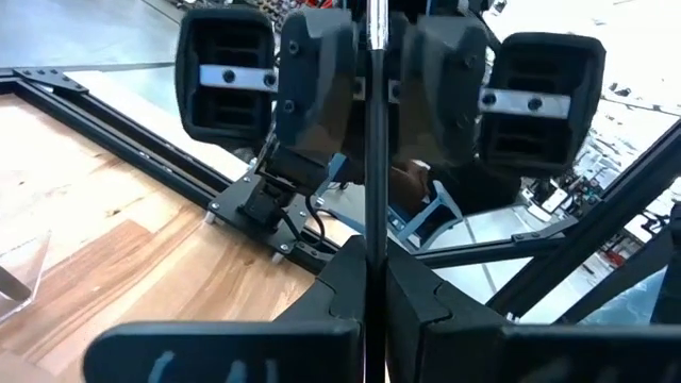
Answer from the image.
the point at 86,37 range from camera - 255 centimeters
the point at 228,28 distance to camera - 16 centimeters
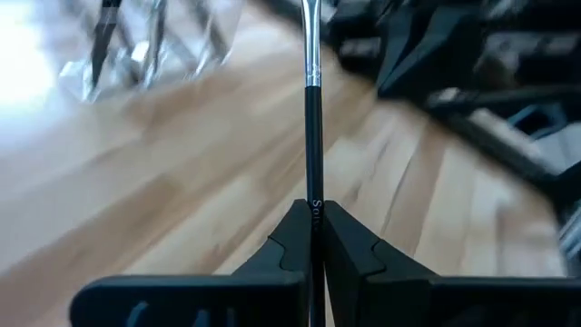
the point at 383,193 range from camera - 33 centimeters
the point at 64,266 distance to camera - 18 centimeters
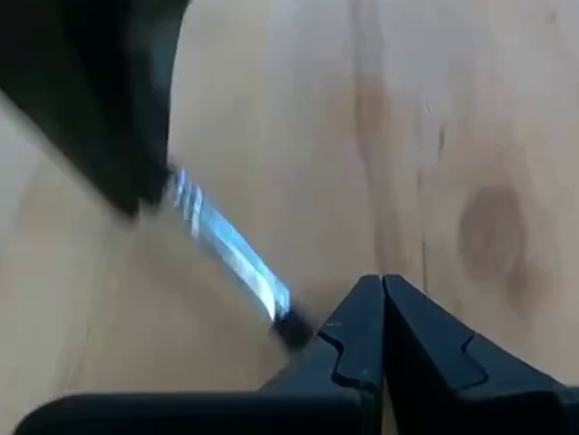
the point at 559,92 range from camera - 12 centimeters
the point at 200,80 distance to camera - 17 centimeters
